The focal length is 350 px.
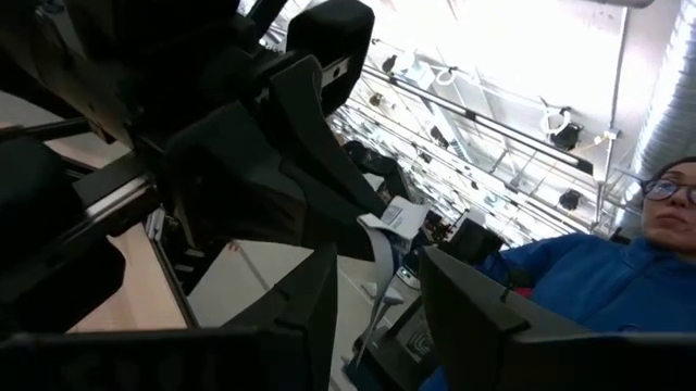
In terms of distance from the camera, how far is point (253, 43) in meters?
0.14

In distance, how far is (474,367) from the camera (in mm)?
71

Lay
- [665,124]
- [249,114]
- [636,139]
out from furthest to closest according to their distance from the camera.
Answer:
[636,139], [665,124], [249,114]

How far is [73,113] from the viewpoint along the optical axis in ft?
2.60

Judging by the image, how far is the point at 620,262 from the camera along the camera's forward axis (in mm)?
687

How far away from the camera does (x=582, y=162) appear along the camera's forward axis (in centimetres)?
382.4

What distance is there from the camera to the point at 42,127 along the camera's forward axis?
54.1 centimetres

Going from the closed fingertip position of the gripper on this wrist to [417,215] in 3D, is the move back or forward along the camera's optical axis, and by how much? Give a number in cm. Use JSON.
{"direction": "forward", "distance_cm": 2.3}

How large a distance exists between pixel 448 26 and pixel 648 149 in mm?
2159

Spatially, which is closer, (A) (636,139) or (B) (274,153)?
(B) (274,153)

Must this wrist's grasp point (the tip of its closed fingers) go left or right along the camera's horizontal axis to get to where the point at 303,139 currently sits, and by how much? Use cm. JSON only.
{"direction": "left", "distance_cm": 2.7}

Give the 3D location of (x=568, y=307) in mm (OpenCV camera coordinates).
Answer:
(420, 210, 675)

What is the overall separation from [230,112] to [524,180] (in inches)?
207.97

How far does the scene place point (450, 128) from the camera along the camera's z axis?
5075 millimetres

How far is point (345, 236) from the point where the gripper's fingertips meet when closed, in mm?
20

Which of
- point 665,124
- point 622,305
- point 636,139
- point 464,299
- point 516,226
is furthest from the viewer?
point 516,226

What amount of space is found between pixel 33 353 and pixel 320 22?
0.15 m

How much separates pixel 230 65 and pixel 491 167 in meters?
5.21

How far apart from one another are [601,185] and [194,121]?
4774mm

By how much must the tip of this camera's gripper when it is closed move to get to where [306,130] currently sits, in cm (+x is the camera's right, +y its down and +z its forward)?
(-2.7, -4.5, 2.1)

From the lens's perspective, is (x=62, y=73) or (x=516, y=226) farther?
(x=516, y=226)

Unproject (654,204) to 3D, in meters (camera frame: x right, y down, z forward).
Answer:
(0.578, 0.010, 0.665)

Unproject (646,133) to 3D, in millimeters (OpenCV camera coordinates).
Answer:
(2327, -524, 2743)

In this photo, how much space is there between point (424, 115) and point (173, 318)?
510.5 cm

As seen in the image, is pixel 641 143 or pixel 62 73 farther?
pixel 641 143

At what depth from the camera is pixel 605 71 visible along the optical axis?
9.569 feet

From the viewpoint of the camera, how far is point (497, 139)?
4767 millimetres
